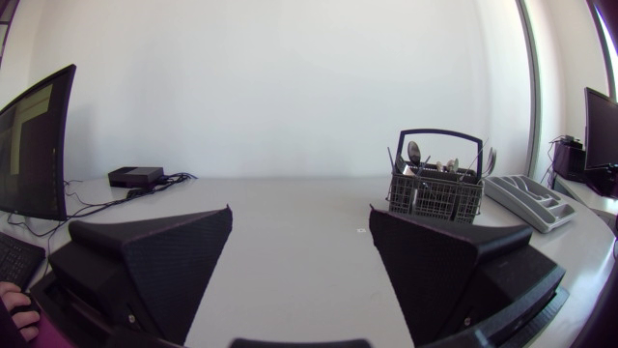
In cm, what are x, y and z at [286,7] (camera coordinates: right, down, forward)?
(-5.0, -55.9, 67.6)

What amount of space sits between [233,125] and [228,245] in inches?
19.42

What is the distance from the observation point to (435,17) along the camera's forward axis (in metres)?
0.68

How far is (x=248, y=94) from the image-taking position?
748 mm

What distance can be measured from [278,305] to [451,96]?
0.98 meters

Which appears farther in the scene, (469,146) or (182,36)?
(469,146)

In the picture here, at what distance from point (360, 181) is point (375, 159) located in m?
0.11

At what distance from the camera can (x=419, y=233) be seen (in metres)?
0.07

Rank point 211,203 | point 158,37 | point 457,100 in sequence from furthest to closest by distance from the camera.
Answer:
point 457,100, point 158,37, point 211,203

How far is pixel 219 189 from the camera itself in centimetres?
68.5

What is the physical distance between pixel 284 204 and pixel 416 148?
0.42 m

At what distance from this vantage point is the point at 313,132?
2.577ft

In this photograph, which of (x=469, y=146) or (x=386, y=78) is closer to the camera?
(x=386, y=78)

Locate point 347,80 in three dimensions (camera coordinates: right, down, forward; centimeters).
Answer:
(17.1, -27.8, 74.6)

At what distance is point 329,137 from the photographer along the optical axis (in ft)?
2.59

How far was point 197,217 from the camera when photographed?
0.08m

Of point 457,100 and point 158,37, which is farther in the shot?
point 457,100

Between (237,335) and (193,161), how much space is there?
0.73 metres

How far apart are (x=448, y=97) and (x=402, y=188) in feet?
2.01

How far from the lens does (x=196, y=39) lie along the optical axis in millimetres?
691

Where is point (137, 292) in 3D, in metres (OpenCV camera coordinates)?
(-0.042, 0.035, 0.037)

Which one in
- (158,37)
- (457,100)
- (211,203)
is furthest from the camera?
(457,100)

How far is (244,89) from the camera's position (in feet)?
2.44
